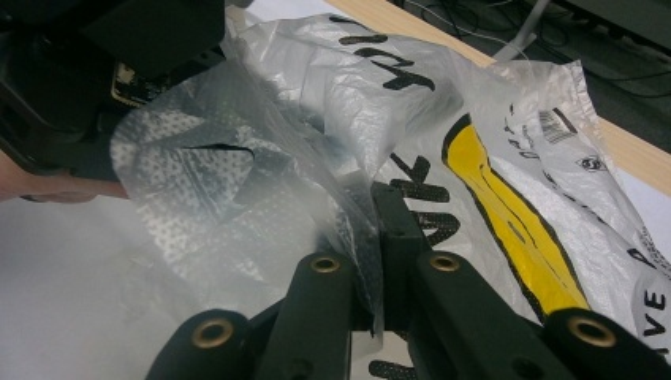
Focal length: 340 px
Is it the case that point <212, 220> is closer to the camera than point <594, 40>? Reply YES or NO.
YES
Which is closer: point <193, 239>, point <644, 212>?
Between point <193, 239> and point <644, 212>, the one more in the foreground is point <193, 239>.
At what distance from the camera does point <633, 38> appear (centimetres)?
The camera sees point <633, 38> at a depth of 153.9 cm.
